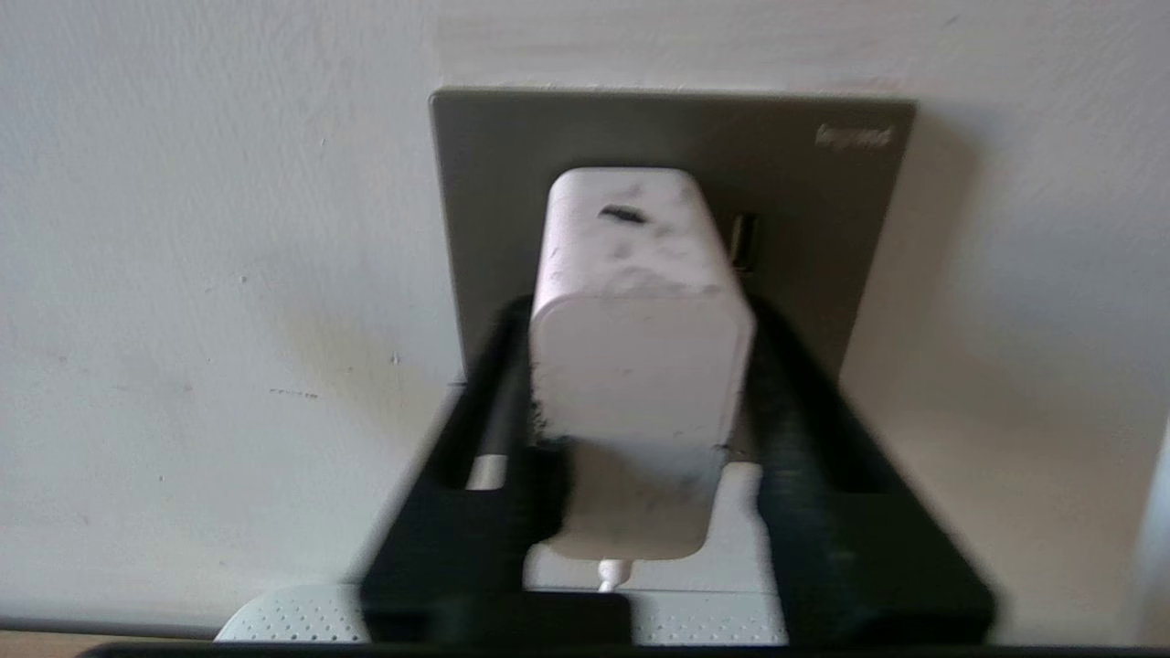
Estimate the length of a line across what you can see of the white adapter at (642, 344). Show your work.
Actual size ~ 7.5 cm
Edge pixels: (642, 168), (642, 558)
Size in the image = 558 - 168 = 390 px
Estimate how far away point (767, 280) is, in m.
0.133
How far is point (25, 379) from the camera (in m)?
0.178
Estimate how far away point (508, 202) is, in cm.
12.6
